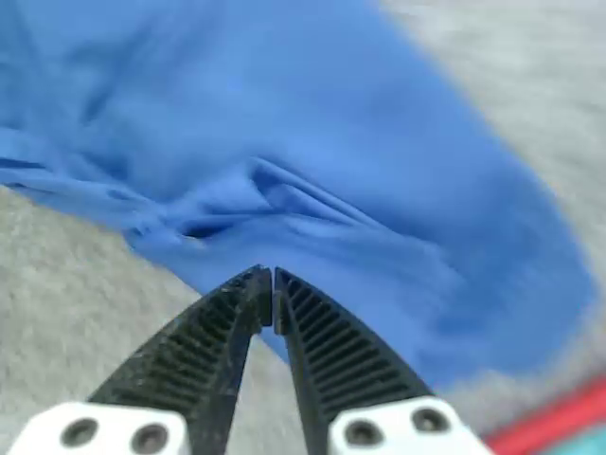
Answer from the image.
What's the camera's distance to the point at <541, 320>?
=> 196 mm or so.
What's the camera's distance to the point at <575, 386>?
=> 212 mm or so.
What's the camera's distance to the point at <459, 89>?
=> 163 mm or so.
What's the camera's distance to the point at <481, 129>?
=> 168 mm or so.
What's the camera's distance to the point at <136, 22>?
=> 154 mm or so.
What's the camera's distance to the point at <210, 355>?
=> 94 mm or so.
